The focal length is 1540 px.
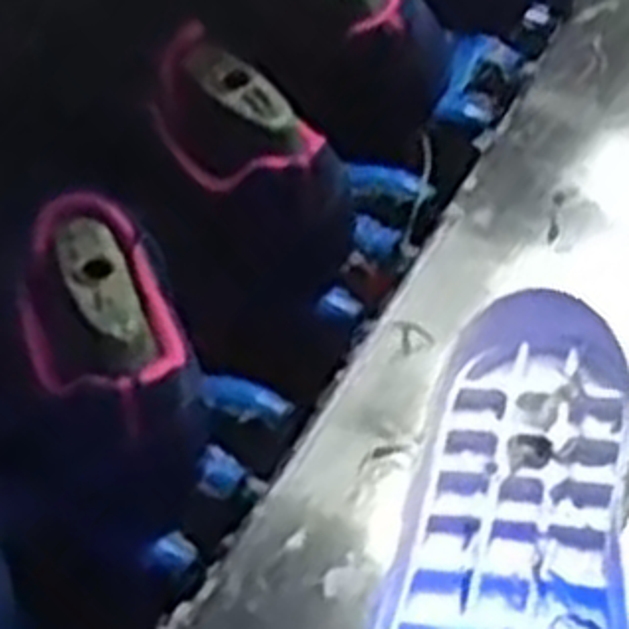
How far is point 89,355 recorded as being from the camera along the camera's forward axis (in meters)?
0.55

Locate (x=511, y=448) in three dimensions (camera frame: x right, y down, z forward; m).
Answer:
(0.068, 0.046, 0.528)

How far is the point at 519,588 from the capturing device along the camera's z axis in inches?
19.22

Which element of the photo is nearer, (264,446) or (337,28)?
(264,446)

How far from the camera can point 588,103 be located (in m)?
0.67

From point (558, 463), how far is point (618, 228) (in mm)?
130

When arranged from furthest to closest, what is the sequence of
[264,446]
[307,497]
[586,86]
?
[586,86]
[264,446]
[307,497]

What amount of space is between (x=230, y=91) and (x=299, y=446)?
0.15m

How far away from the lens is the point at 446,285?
1.989 feet

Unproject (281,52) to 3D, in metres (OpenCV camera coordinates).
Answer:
(-0.014, -0.115, 0.691)

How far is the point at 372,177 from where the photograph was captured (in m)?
0.70

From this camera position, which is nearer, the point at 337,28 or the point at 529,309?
the point at 529,309

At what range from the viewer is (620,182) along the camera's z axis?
635 millimetres

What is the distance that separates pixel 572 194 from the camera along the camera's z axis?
632mm

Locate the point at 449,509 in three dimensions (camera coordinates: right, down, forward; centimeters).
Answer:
(4.6, 6.6, 51.5)

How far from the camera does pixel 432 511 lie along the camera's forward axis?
0.51m

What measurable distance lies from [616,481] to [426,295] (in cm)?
12.9

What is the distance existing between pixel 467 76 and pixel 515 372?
0.24 metres

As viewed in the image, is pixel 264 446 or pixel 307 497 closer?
pixel 307 497

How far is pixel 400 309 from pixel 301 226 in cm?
6.2

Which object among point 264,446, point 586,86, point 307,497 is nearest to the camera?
point 307,497

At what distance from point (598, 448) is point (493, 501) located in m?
0.04

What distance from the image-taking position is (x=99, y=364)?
0.54 metres
